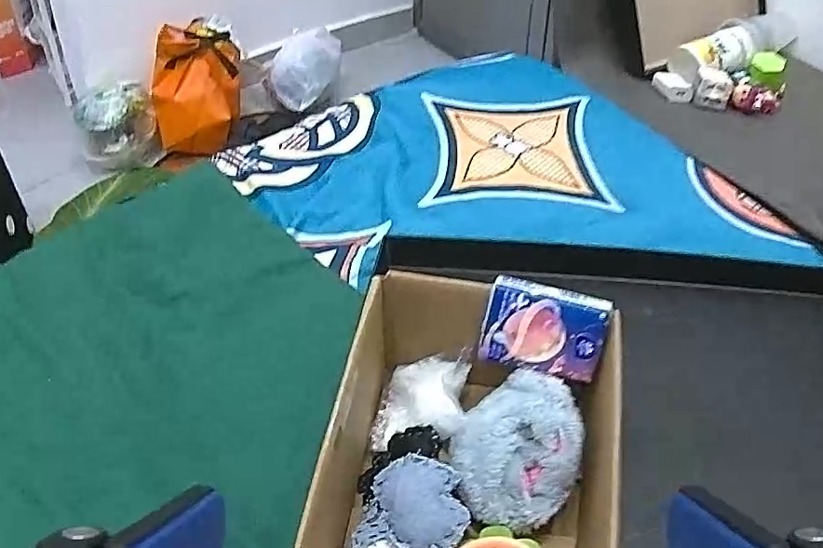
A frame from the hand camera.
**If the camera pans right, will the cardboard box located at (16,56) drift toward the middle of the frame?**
No.

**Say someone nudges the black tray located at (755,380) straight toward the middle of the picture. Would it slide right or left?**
Left.

